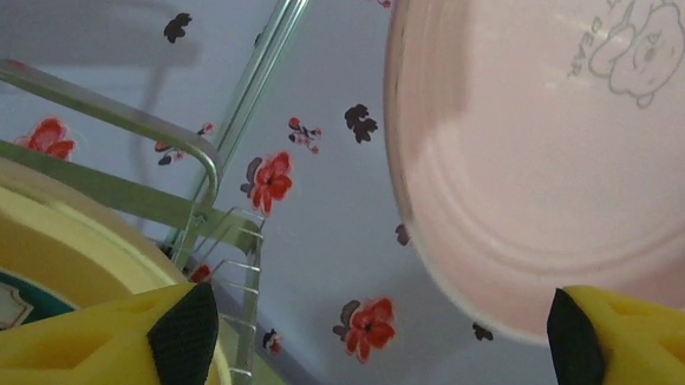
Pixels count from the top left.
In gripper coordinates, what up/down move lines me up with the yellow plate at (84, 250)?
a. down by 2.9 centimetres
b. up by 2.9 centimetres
a

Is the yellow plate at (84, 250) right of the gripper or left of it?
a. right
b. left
b

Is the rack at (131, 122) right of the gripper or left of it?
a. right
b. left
b

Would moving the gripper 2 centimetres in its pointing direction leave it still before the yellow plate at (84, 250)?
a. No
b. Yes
b

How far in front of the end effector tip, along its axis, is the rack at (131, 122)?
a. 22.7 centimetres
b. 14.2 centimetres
a

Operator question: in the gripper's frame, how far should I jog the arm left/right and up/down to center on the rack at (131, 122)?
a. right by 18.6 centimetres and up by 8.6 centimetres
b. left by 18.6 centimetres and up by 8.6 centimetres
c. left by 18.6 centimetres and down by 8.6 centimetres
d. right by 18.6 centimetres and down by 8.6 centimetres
c

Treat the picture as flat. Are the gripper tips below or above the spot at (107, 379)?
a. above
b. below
a

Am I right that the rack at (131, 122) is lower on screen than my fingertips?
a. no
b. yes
a

